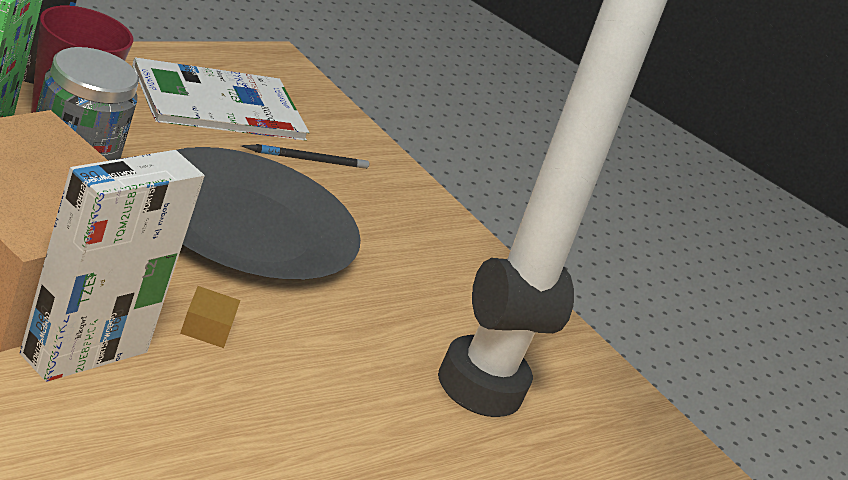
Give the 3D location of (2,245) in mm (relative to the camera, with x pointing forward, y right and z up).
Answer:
(1120, -316, -4)

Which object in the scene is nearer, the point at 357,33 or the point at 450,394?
the point at 450,394

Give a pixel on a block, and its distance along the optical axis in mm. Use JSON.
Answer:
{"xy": [210, 316], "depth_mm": 1244}

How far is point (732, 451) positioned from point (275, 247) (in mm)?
1721

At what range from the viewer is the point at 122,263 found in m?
1.121

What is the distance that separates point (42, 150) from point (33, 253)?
0.501 ft

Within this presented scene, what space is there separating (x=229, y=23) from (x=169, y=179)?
2.703 metres

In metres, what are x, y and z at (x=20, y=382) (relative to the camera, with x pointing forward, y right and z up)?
(1.130, -0.305, -0.108)

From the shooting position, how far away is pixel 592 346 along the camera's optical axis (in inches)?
57.79

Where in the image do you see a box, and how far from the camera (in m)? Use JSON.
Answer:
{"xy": [109, 262], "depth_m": 1.109}

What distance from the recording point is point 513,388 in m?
1.295

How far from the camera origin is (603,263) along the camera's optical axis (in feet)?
11.068

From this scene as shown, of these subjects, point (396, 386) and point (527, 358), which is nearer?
point (396, 386)

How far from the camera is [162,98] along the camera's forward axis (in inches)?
61.45

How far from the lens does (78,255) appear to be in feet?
3.558

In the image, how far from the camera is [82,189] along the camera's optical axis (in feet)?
3.504

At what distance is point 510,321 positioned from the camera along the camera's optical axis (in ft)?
4.119

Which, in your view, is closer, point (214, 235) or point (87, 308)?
point (87, 308)

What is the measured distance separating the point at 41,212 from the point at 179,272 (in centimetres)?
18.4
